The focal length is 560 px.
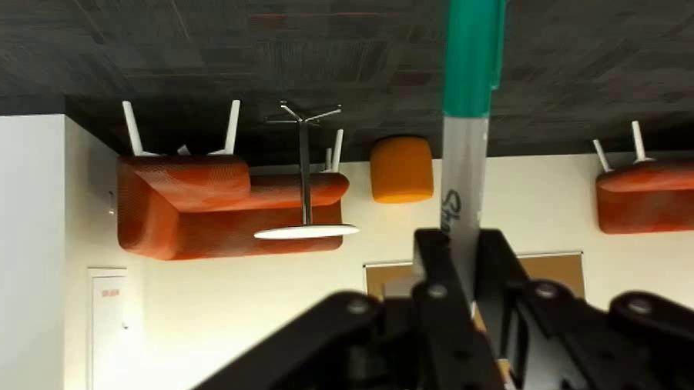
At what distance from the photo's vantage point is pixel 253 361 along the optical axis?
102mm

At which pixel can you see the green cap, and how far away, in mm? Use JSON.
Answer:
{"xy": [474, 25], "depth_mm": 144}

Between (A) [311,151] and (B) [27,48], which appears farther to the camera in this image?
(A) [311,151]

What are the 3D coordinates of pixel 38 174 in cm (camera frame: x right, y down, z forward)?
(-153.9, -10.3, 284.3)

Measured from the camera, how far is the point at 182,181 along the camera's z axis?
125.42 inches

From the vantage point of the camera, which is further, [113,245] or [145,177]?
[113,245]

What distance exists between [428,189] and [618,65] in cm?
167.1

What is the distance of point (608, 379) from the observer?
9.0 centimetres

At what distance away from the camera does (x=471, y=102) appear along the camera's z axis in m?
0.149

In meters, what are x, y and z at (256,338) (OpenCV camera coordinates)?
(-0.685, 1.087, 4.250)

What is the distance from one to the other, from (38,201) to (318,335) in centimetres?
310.3

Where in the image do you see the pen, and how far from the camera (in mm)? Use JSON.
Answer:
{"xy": [467, 100], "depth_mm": 149}

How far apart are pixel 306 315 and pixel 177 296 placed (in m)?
4.376

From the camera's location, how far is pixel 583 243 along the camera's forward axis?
15.055 ft

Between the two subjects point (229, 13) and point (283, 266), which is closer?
point (229, 13)

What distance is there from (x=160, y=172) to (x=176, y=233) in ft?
2.603

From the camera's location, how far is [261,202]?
12.679 feet

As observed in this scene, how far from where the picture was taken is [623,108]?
377.1 cm

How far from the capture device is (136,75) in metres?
2.678
